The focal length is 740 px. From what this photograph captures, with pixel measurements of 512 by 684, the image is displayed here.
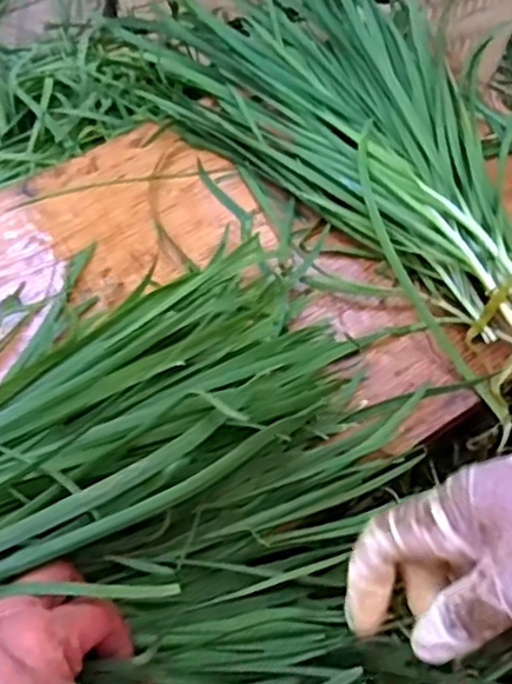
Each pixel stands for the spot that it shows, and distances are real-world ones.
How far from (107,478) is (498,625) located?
0.590 ft

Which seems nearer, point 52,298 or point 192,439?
point 192,439

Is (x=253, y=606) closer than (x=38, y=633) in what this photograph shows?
No

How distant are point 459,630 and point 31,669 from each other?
0.545 ft

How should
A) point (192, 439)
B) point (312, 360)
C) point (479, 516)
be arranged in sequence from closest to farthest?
point (479, 516)
point (192, 439)
point (312, 360)

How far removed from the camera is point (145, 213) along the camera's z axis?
502 millimetres

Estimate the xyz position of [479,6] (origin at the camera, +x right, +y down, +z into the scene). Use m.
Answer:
(0.223, -0.334, 0.734)

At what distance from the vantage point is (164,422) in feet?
1.185

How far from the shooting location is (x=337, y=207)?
0.469 m

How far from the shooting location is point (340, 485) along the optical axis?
40.8 cm

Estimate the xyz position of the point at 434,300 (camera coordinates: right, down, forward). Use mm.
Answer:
(111, -26, 457)

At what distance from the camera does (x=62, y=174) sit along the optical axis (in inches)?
20.39

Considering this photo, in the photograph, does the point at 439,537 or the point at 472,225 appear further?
the point at 472,225

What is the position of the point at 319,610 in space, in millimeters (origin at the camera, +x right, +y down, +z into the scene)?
(33, 140, 386)

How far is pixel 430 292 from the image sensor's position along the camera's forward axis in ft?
1.506

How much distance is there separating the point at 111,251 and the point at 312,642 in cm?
27.0

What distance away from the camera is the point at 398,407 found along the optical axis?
42.7 cm

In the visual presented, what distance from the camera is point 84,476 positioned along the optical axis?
34.7 cm

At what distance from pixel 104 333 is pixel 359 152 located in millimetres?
201

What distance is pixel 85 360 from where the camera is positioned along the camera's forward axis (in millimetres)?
397

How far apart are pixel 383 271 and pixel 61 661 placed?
29.4cm

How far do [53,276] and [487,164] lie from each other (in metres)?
0.295

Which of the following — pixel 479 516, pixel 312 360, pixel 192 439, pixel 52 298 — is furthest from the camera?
pixel 52 298
